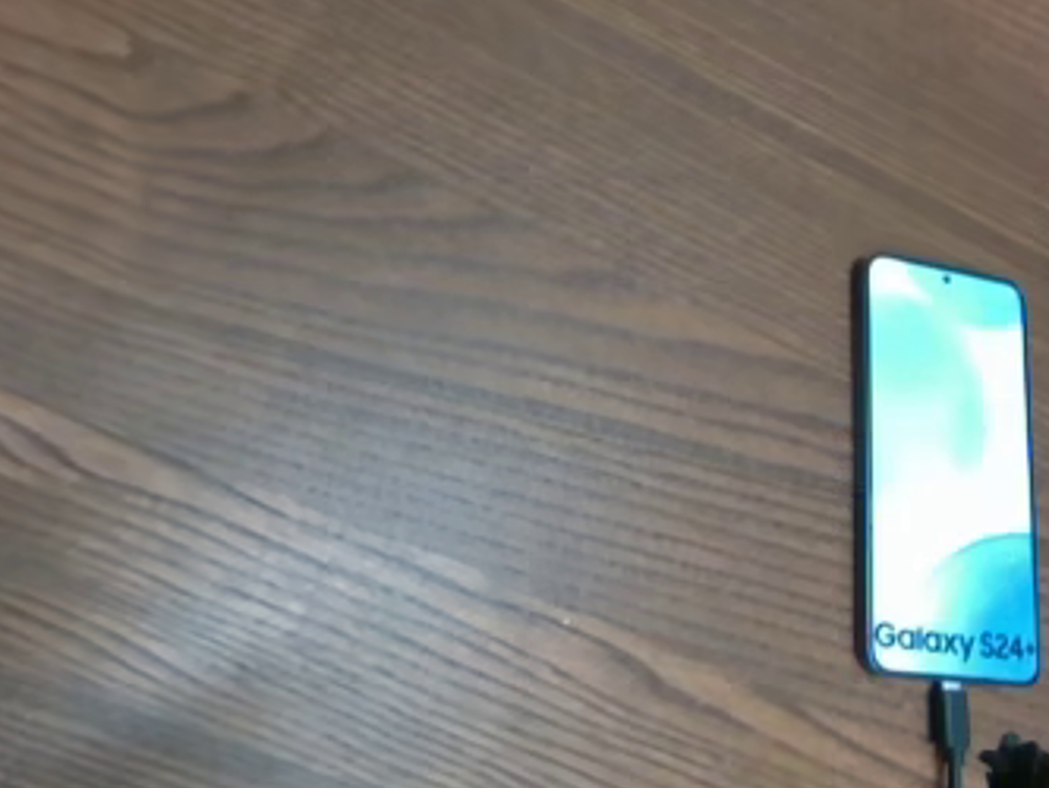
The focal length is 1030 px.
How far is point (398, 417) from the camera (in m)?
0.33
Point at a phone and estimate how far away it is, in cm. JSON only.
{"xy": [949, 628], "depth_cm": 36.6}
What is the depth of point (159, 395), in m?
0.31
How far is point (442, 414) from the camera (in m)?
0.33
